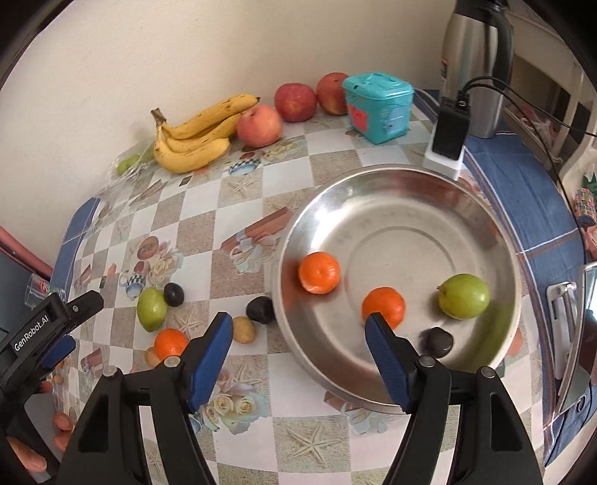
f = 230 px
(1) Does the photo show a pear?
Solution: Yes.
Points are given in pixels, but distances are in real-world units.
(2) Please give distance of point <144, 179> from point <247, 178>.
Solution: Just about 29.9 cm.
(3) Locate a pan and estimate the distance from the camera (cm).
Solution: <396, 209>, 22.8 cm
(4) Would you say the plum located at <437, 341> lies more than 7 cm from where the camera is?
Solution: Yes.
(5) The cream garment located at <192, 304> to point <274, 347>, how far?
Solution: I'd need a view that shows the cream garment, and this one doesn't.
